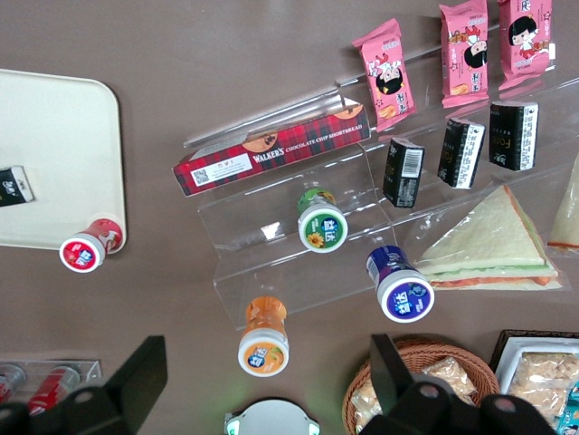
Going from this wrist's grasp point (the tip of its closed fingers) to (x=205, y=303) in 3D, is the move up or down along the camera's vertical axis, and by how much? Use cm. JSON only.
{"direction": "down", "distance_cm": 9.7}

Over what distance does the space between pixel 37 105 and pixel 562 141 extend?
724 mm

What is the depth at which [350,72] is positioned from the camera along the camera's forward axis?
0.490 m

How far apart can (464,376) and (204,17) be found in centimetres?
74.0

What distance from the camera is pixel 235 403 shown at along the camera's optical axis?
702 mm

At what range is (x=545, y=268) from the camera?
1.038 ft

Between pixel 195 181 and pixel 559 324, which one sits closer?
pixel 195 181

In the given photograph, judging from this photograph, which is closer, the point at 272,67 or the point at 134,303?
the point at 272,67

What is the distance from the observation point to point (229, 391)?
69.0 centimetres

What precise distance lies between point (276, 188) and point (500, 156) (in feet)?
0.925

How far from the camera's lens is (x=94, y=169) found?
525 mm

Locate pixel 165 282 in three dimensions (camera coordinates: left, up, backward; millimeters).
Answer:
(221, -111, -599)

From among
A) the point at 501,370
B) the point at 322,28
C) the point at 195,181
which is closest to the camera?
the point at 195,181

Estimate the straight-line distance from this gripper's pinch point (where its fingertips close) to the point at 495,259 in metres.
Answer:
0.280

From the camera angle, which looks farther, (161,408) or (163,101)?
(161,408)

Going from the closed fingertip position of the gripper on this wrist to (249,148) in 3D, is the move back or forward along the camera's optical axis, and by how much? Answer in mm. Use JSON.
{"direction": "forward", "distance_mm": 258}

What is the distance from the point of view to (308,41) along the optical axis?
0.475 meters

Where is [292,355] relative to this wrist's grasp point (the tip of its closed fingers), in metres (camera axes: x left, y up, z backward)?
(-0.008, -0.210, -0.510)

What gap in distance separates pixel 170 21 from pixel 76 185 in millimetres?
281

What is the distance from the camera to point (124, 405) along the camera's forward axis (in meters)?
0.105

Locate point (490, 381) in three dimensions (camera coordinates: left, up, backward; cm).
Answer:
(-36.0, -29.7, -62.9)

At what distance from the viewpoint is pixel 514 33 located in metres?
0.420

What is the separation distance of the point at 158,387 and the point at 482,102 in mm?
504

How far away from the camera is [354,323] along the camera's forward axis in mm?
644

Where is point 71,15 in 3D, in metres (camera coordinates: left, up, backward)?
(0.294, 0.267, -0.456)

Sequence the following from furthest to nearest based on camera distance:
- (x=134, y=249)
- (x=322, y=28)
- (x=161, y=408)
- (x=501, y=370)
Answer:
(x=161, y=408) > (x=501, y=370) > (x=134, y=249) > (x=322, y=28)

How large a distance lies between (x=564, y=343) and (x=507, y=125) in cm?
47.5
